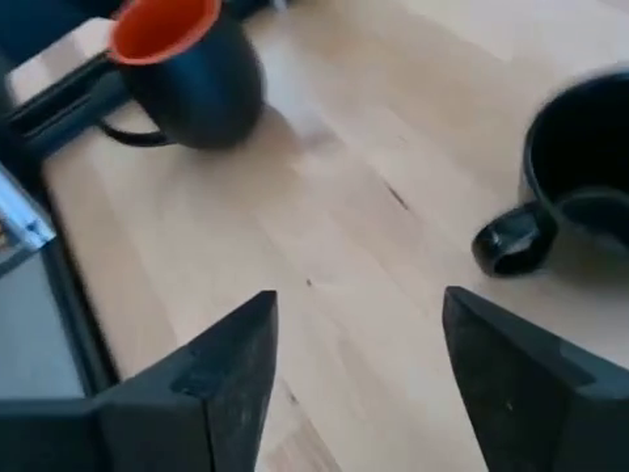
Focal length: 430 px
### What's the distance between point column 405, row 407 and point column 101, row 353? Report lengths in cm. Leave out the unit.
22.4

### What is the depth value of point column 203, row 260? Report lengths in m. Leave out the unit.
0.332

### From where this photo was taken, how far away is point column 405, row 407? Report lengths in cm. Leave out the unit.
24.5

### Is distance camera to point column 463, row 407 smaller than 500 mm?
yes

